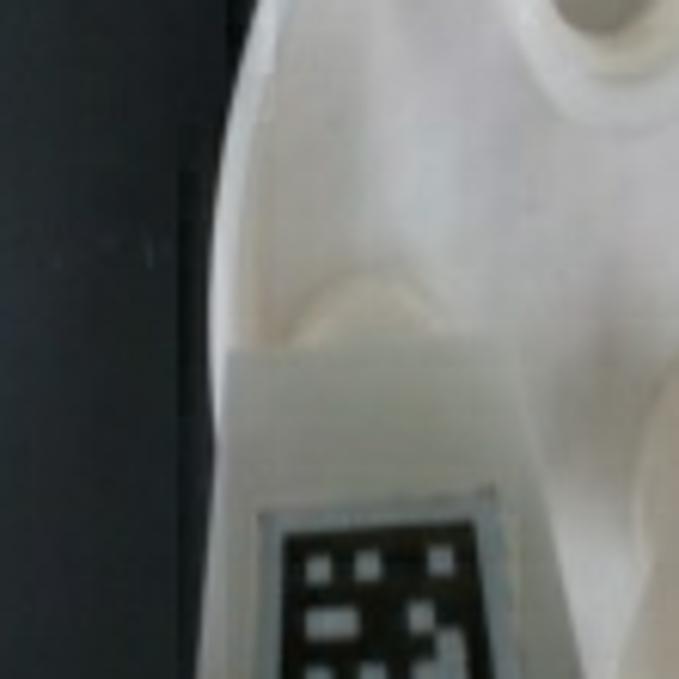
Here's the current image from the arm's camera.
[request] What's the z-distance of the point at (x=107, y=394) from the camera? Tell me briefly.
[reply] Estimated at 6.4 inches.
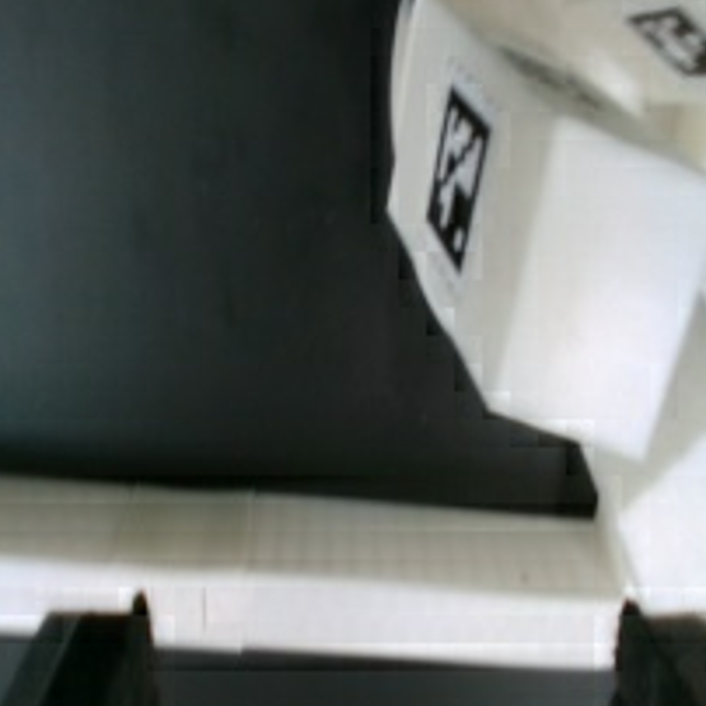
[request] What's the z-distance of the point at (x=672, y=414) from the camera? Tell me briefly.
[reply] Estimated at 5.5 inches.
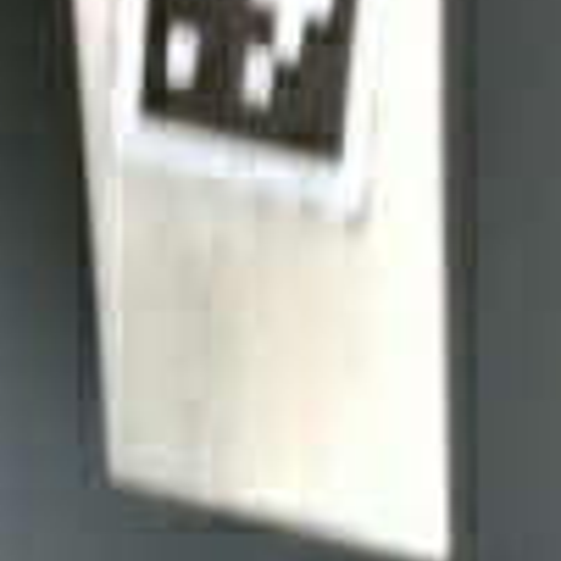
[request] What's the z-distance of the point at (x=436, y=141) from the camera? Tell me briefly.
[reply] Estimated at 3.4 inches.
